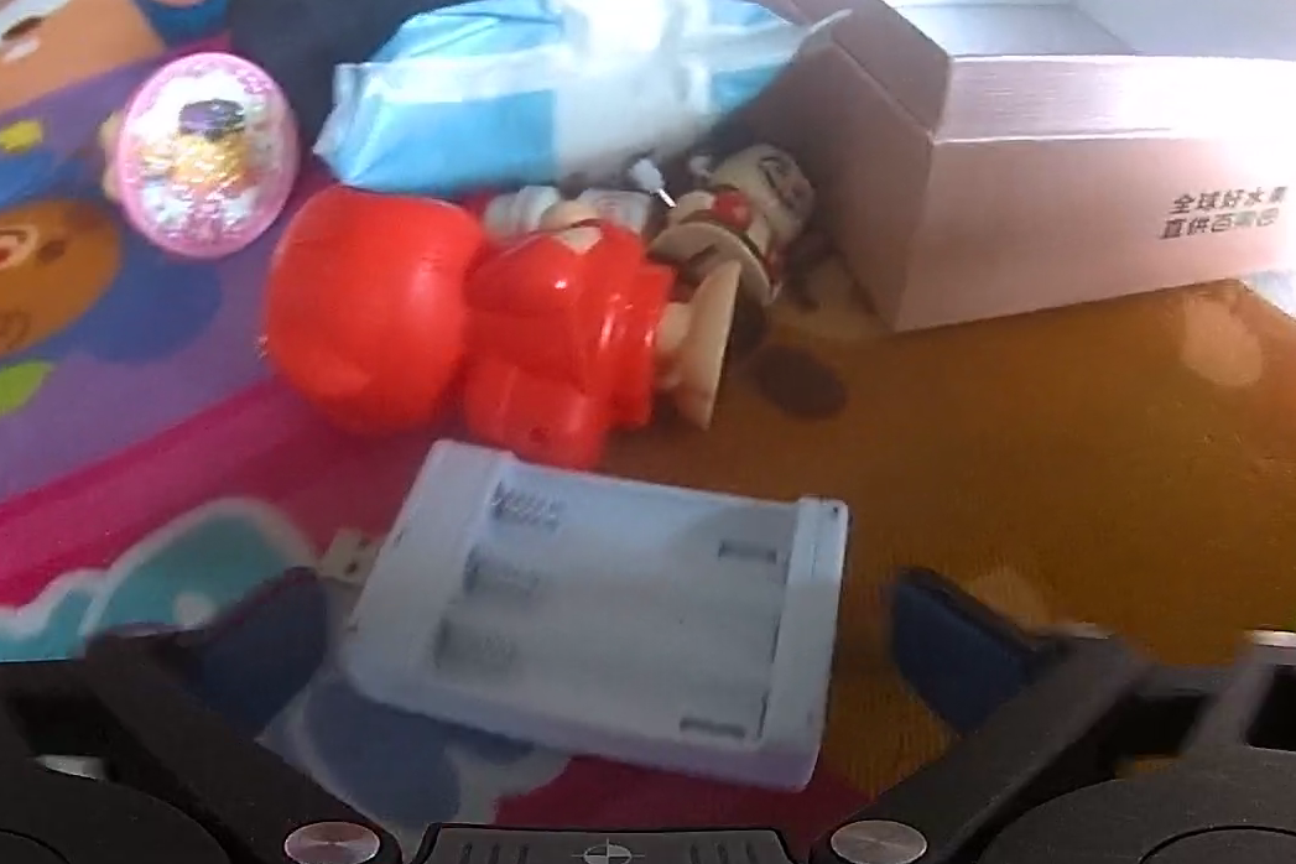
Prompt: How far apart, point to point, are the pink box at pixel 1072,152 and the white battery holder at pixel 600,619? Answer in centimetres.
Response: About 13.6 cm

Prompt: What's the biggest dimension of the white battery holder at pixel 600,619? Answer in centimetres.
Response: About 7.3 cm

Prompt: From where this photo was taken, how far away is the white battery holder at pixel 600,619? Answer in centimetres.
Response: About 13.7 cm

